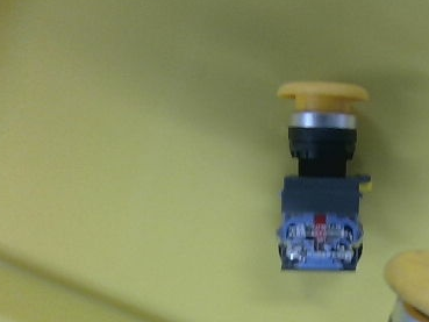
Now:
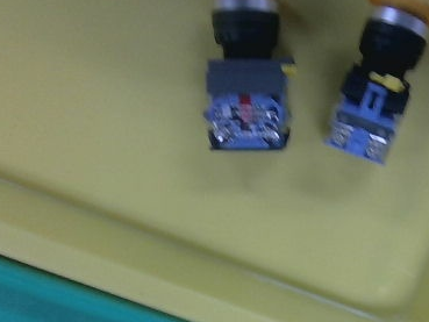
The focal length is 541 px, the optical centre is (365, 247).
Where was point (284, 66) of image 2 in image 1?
[361, 185]
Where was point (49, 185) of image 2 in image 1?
[107, 294]
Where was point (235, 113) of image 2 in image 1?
[309, 232]
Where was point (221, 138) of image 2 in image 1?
[292, 257]
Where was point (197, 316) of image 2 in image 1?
out of view
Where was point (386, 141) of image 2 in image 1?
out of view
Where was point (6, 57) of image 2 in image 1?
[70, 164]
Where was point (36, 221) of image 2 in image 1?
out of view
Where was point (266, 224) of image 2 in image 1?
out of view
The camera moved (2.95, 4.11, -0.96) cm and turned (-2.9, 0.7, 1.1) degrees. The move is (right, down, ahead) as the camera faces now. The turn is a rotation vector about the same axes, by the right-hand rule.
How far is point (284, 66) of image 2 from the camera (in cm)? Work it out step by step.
Match in image 1: (361, 185)
Lens distortion: small
Without the rotation = (361, 185) rotated by (2.9, -0.7, -1.1) degrees = (353, 157)
Parallax in y = 157 - 66 = 91 px
Pixels from centre = 157 - 247 = -90 px
Depth = (focal length * move down - pixels from centre * move ahead) / parallax = (541 * 4.11 - (-90) * (-0.96)) / 91 = (2223.51 - 86.4) / 91 = 2137.11 / 91 = 23.5 cm
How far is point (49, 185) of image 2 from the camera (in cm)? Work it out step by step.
Match in image 1: (107, 294)
Lens distortion: small
Without the rotation = (107, 294) rotated by (2.9, -0.7, -1.1) degrees = (100, 272)
Parallax in y = 272 - 185 = 87 px
Pixels from centre = 272 - 247 = 25 px
Depth = (focal length * move down - pixels from centre * move ahead) / parallax = (541 * 4.11 - 25 * (-0.96)) / 87 = (2223.51 - (-24)) / 87 = 2247.51 / 87 = 25.8 cm
